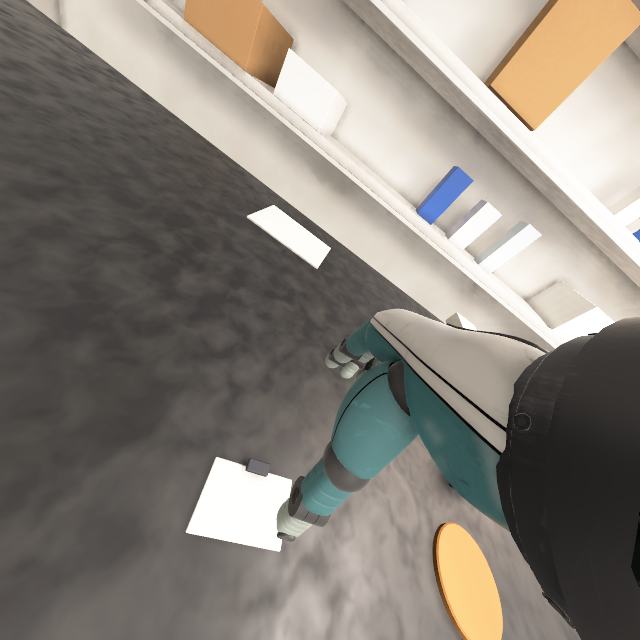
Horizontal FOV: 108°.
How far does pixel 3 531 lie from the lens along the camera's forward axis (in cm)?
16.9

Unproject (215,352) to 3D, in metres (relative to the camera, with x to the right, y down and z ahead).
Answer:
(-0.156, 0.049, 0.345)

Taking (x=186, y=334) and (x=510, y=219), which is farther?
(x=510, y=219)

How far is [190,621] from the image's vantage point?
0.189m

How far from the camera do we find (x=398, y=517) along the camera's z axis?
34.1 centimetres

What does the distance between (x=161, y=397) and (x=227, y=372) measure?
0.274 ft

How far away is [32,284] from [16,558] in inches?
10.57

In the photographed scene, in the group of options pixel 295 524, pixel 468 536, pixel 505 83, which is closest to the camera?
pixel 295 524

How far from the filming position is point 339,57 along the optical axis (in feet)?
3.282

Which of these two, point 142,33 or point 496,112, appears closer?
point 496,112

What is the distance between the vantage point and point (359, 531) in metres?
0.300

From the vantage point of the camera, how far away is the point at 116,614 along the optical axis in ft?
0.568

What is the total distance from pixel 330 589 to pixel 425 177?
145.5 cm

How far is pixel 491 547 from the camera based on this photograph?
398 mm

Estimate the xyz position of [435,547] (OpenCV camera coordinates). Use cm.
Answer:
(16.9, 33.3, 33.7)

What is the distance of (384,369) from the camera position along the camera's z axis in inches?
3.49

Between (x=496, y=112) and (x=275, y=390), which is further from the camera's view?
(x=496, y=112)

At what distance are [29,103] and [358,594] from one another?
98.2 cm

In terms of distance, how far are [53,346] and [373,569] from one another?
450mm

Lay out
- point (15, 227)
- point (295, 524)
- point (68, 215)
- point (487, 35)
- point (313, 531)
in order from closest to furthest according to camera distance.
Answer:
point (295, 524) → point (313, 531) → point (15, 227) → point (68, 215) → point (487, 35)

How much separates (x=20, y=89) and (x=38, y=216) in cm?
40.6

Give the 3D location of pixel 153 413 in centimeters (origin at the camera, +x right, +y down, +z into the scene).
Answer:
(-18.8, 10.5, 26.0)

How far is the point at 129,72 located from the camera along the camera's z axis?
1223 mm
